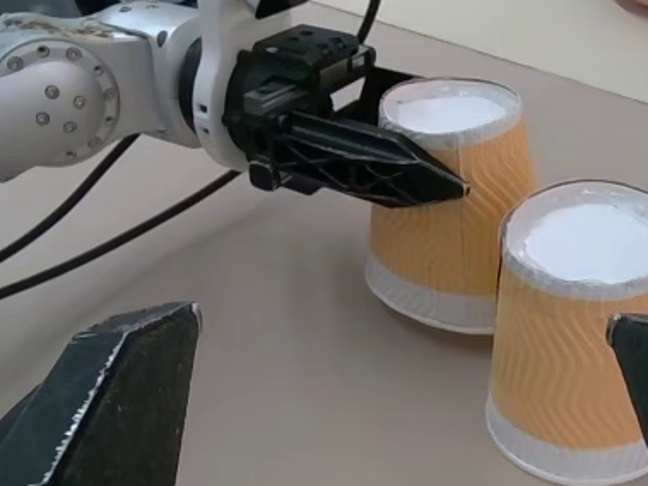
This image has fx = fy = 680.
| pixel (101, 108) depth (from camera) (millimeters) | 306 |
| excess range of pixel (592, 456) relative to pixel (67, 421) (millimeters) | 149 |
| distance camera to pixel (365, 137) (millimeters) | 252 |
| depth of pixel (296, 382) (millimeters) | 282 |
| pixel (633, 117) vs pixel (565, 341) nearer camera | pixel (565, 341) |
